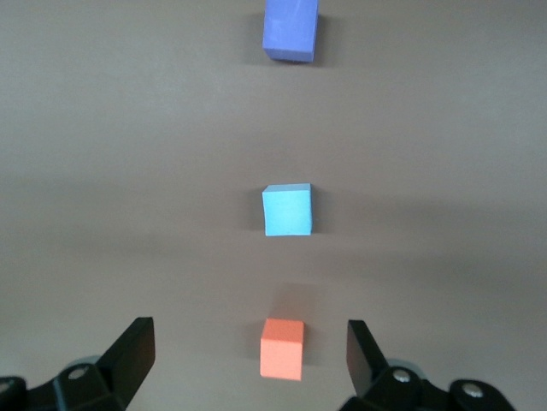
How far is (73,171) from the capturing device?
0.517m

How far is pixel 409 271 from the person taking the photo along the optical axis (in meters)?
0.496

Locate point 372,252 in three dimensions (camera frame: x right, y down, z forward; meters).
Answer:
(0.145, 0.068, 0.495)

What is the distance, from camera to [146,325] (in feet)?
0.464

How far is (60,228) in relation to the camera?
0.542 meters

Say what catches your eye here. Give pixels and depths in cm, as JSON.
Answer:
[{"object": "orange block", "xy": [282, 349], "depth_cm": 48.5}, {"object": "purple block", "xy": [291, 29], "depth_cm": 38.5}, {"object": "blue block", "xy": [288, 210], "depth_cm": 42.8}]

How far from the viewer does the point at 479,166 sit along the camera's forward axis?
0.451 m

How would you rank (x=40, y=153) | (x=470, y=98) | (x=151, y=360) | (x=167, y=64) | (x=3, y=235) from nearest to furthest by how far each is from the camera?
1. (x=151, y=360)
2. (x=470, y=98)
3. (x=167, y=64)
4. (x=40, y=153)
5. (x=3, y=235)

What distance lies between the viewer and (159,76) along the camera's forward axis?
470 millimetres

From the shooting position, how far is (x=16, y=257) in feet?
1.849

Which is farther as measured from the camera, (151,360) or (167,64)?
(167,64)

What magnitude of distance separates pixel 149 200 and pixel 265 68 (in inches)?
10.38

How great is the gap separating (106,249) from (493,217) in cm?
59.6

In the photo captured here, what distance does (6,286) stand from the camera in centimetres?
57.9

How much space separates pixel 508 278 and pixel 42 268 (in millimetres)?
748

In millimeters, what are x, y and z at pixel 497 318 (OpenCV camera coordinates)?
(336, 170, 498)

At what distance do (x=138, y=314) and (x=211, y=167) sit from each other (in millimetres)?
290

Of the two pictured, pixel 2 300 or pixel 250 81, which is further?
pixel 2 300
